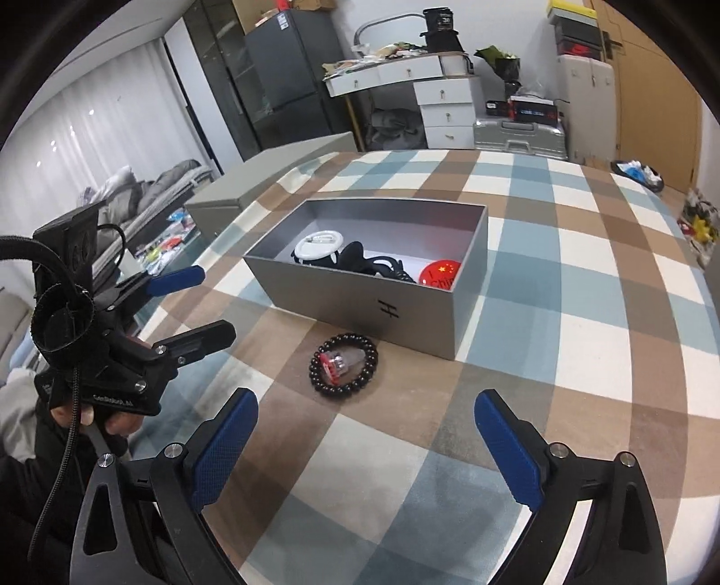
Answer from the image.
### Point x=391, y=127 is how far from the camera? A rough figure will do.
Approx. 165 cm

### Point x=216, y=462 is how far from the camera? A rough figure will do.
Approx. 7 cm

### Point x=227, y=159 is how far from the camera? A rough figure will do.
Approx. 246 cm

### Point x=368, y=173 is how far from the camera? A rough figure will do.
Approx. 46 cm

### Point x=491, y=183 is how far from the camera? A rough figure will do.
Approx. 34 cm

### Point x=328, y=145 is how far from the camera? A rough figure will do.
Approx. 56 cm

